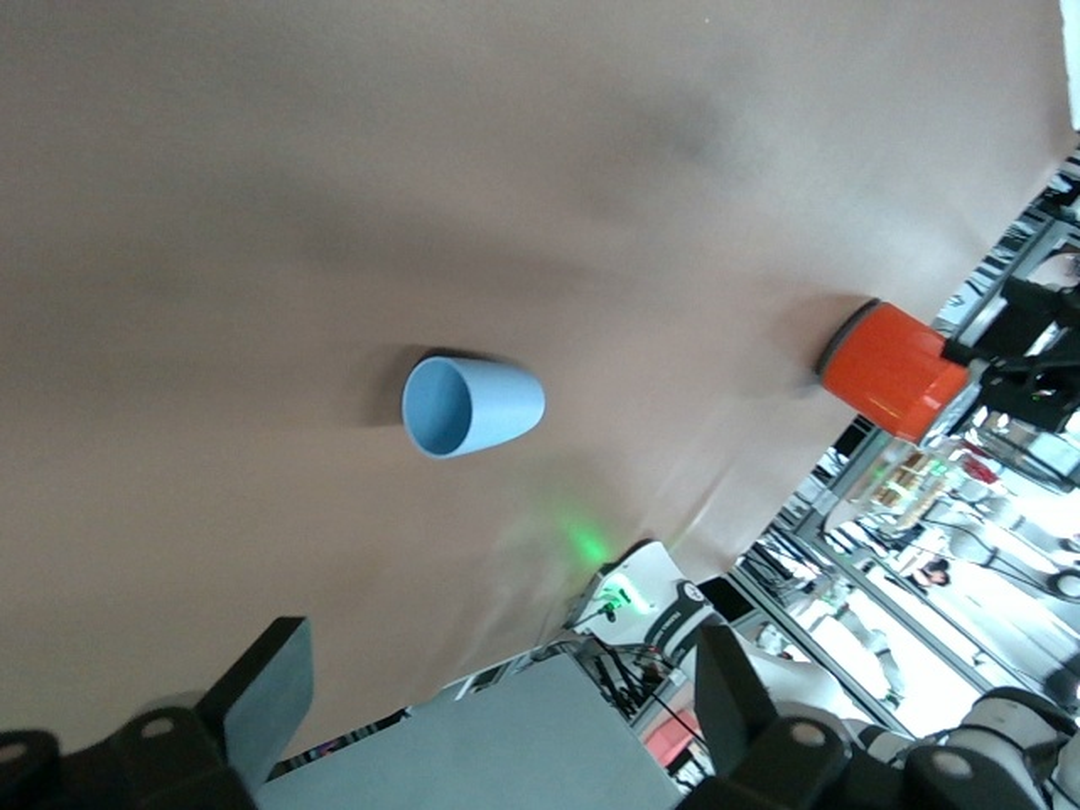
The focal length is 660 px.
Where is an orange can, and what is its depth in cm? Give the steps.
Position in the image: (883, 363)
Endpoints: (839, 331), (945, 406)
Size in the image = √((945 - 839)² + (406 - 331)²) = 130 px
Actual size ≈ 20.2 cm
Depth = focal length · actual size / size in the image = 660 · 20.2 / 130 = 102.6 cm
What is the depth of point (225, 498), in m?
0.479
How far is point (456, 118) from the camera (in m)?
0.405
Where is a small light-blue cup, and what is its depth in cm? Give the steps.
Position in the image: (478, 405)
Endpoints: (473, 360), (473, 451)
Size in the image = 451 - 360 = 91 px
Actual size ≈ 7.3 cm
Depth = focal length · actual size / size in the image = 660 · 7.3 / 91 = 52.9 cm
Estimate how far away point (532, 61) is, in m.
0.414
